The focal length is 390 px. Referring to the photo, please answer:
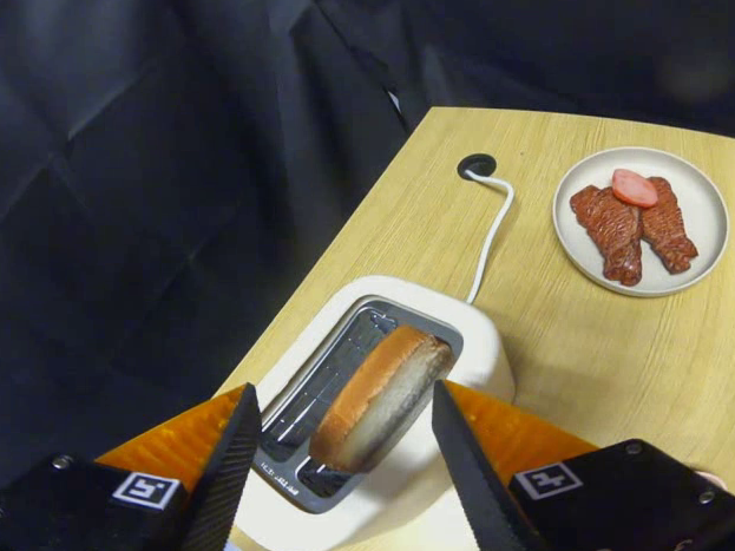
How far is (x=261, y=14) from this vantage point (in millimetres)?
624

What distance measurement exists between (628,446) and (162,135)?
796 mm

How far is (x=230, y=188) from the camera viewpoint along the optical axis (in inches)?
30.46

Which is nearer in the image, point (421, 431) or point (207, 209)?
point (421, 431)

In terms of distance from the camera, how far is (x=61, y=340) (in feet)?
1.92

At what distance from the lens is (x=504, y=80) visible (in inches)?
26.68

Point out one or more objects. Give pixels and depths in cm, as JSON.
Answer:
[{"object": "toaster", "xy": [332, 522], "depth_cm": 17.4}]

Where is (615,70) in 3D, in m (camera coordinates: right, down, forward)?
(0.429, -0.373, 0.462)

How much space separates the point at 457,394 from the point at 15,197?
0.74m

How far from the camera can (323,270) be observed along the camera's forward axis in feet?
1.86

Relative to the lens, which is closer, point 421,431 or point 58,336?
point 421,431

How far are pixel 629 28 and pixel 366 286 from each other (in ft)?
1.96

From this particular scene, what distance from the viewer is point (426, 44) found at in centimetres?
71.8

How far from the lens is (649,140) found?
40.5 centimetres

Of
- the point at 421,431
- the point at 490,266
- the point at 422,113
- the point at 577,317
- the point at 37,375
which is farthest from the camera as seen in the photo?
the point at 422,113

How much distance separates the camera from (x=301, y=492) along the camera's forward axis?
0.19 m

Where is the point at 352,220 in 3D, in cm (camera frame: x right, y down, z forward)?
(-2.3, -9.8, 59.1)

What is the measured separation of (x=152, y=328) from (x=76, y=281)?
0.681ft
